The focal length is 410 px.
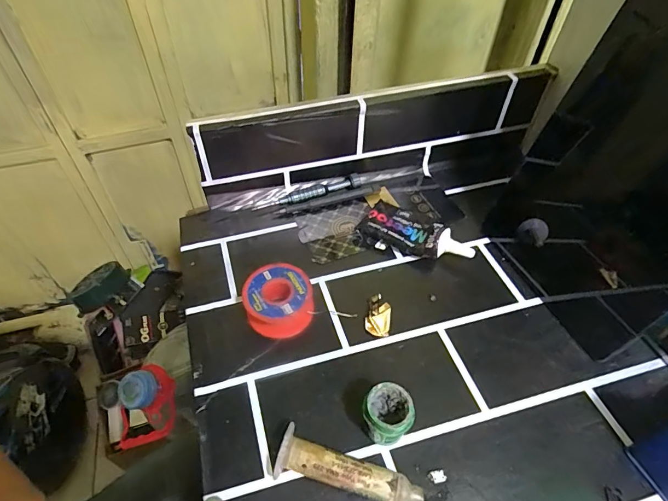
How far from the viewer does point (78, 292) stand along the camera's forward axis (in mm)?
1034

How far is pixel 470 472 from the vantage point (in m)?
0.262

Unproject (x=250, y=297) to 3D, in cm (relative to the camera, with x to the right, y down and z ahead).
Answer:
(-6.5, 3.6, 31.3)

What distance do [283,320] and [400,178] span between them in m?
0.215

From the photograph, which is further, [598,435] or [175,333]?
[175,333]

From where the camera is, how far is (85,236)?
1.043 meters

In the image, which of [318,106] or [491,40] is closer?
[318,106]

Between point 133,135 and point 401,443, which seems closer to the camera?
point 401,443

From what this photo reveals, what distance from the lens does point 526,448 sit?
27.4 cm

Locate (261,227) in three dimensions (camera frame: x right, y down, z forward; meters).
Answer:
(-0.071, -0.022, 0.392)

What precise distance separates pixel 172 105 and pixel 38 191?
39.4 centimetres

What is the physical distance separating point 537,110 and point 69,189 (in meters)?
0.973

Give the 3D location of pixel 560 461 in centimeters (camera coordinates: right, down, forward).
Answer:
(14.1, 13.3, 26.9)

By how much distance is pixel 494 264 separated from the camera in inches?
14.76

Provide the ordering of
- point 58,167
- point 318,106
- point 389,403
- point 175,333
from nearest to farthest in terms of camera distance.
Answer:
point 389,403
point 318,106
point 175,333
point 58,167

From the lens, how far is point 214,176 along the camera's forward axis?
38.2cm

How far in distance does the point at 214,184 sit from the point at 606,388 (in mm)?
355

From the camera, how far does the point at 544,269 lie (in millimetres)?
503

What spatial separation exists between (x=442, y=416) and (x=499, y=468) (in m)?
0.042

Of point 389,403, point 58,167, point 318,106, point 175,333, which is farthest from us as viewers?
point 58,167

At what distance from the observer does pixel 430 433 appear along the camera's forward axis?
0.277m

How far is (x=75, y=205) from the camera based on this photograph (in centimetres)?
96.8

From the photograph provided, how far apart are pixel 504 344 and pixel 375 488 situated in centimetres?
15.0
